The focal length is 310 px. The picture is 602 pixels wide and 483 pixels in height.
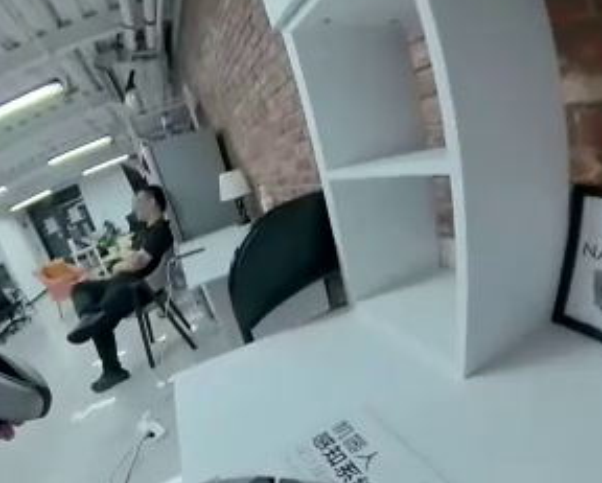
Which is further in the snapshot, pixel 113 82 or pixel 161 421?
pixel 113 82

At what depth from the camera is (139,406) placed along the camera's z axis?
164.6 centimetres

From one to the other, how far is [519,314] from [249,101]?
1.639 metres

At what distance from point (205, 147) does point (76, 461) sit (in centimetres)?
232.9

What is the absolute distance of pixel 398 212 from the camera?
60.1 cm

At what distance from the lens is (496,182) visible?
0.312 metres

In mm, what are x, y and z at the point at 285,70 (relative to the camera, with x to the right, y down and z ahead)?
(-52, -665, 1214)

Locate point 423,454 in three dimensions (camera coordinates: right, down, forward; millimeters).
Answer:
(126, 200, 252)

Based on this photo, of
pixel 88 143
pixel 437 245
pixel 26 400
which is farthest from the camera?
pixel 88 143

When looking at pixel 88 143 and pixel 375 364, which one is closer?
pixel 375 364

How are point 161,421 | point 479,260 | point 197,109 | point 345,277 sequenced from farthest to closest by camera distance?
point 197,109
point 161,421
point 345,277
point 479,260

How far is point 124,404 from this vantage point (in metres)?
1.687

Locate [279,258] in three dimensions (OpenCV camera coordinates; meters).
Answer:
(-0.040, 0.030, 0.585)

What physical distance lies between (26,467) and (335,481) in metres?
2.268

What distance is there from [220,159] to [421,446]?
2.458 metres

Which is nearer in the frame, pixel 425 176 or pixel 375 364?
pixel 375 364

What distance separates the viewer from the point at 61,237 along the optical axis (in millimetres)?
4256

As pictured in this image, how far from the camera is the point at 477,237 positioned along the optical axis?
312 mm

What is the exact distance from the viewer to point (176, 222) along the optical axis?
2.321 meters

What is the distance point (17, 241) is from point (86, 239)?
1.284 m

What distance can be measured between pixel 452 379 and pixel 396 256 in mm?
299

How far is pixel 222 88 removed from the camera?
2.036 m

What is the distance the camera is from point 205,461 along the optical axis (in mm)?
295
